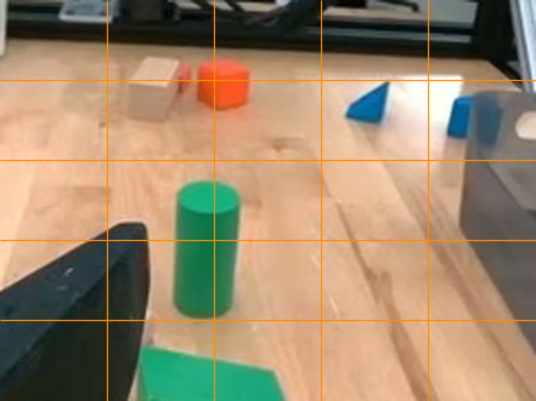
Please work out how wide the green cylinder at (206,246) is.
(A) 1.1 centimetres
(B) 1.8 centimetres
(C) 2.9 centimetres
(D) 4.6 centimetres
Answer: C
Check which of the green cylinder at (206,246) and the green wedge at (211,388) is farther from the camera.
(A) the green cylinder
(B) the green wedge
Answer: A
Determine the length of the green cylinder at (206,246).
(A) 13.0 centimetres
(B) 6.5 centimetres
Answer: B
